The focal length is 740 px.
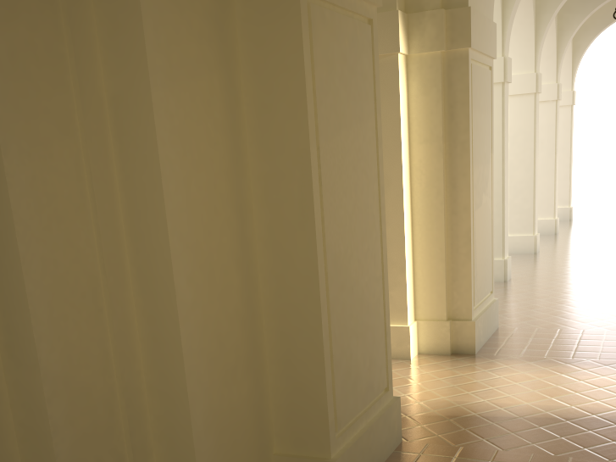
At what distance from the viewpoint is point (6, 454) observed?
381 cm

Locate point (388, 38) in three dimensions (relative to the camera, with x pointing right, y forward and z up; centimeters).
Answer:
(90, 879, 210)

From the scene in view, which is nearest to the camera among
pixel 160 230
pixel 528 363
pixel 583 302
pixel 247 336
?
pixel 160 230

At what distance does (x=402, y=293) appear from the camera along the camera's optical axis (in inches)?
358

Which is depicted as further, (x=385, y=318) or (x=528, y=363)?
(x=528, y=363)

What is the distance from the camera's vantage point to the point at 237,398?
4.83m

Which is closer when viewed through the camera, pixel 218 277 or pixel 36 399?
pixel 36 399

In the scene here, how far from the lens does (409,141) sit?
30.0ft

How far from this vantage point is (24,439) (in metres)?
3.86

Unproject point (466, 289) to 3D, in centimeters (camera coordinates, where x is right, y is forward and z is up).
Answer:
(196, 915, -72)

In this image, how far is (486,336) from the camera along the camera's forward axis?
9.74 meters

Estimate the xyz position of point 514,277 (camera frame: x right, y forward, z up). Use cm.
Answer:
(403, 1448, -90)

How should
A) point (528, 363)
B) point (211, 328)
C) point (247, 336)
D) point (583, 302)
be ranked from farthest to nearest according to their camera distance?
point (583, 302)
point (528, 363)
point (247, 336)
point (211, 328)

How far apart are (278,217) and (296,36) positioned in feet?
3.66

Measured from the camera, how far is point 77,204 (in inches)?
161

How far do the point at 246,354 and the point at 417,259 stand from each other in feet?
15.3

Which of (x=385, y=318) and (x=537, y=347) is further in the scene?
(x=537, y=347)

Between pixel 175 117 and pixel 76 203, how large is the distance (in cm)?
75

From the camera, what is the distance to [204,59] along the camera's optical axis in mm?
4658

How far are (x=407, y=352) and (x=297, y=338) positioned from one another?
426 centimetres

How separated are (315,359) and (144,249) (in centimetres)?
146

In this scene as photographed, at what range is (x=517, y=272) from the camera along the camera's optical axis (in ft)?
49.4

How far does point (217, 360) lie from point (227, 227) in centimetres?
85
